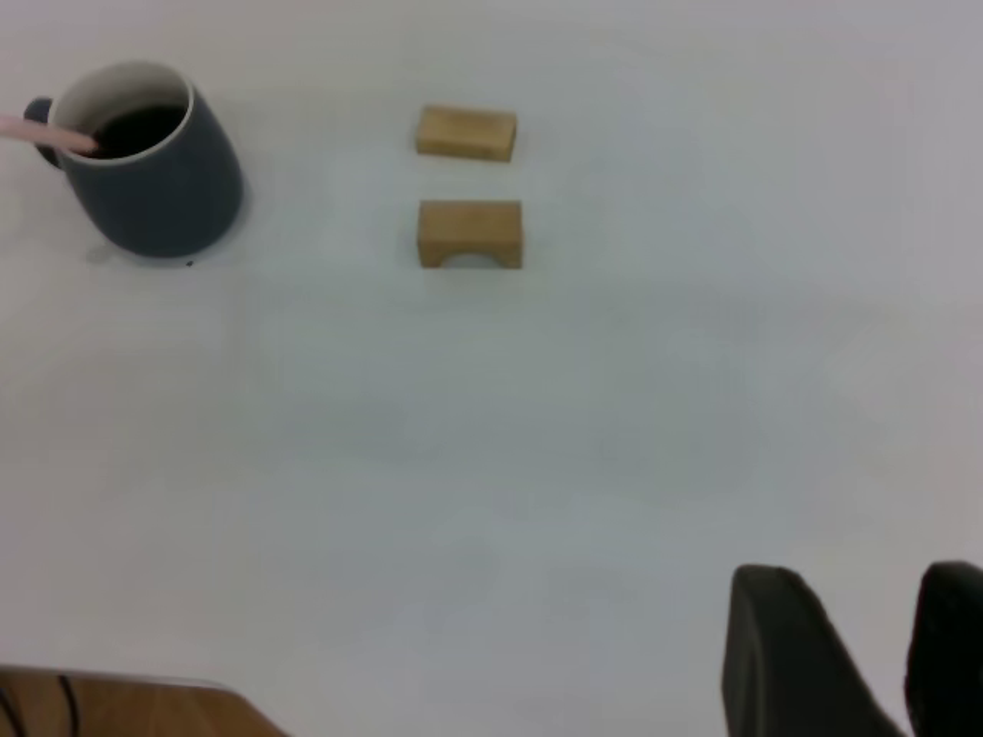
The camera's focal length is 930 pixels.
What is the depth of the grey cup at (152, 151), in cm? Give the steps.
Real size: about 8.6 cm
Opposite edges: (80, 200), (212, 112)
Apparent size = sqrt((212 - 80)^2 + (200 - 112)^2) = 159 px
Depth = focal length * real size / apparent size = 930 * 8.6 / 159 = 50.3 cm
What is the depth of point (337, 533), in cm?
48.1
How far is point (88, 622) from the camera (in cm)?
46.3
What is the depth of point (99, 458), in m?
0.503
